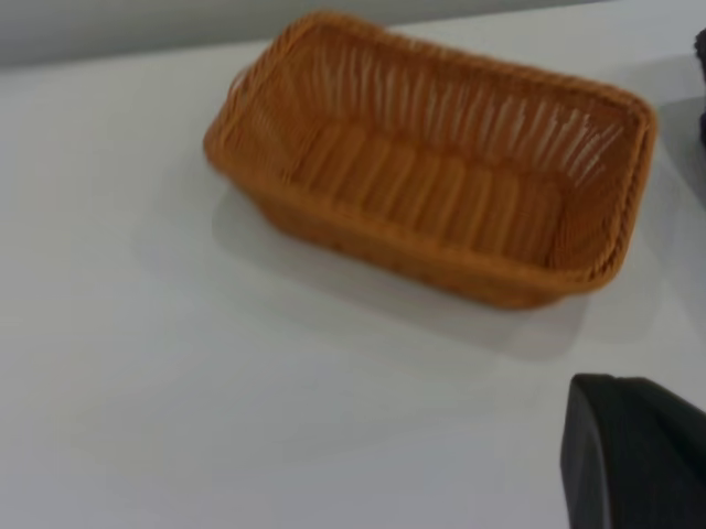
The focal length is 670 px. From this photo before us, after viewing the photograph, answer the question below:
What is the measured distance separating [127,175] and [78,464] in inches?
9.90

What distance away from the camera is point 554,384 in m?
0.48

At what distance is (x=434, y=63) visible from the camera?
54.7 cm

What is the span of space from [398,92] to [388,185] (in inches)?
3.19

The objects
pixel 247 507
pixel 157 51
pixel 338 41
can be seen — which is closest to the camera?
pixel 247 507

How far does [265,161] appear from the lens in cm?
54.3

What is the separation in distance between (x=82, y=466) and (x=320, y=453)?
0.15 metres

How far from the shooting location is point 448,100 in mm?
561

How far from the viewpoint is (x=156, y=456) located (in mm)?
446

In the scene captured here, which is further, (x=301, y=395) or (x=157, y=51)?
(x=157, y=51)

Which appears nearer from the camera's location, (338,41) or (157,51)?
(338,41)

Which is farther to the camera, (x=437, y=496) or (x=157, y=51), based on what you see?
(x=157, y=51)

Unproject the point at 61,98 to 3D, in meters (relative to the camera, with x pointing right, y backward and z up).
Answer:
(-0.279, -0.636, 0.162)

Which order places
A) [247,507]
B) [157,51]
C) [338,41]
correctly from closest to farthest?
[247,507] → [338,41] → [157,51]

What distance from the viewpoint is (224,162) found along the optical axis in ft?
1.53

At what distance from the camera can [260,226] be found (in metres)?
0.55

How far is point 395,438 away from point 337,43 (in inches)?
12.67

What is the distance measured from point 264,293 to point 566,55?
1.293 ft

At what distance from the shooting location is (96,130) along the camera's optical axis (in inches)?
24.12

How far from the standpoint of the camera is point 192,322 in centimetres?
50.3

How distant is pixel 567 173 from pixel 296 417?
0.29 m

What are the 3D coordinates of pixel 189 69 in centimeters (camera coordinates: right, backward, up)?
(-16.7, -66.1, 19.7)

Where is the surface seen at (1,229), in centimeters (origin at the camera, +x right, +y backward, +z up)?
(-28.9, -54.9, 3.4)
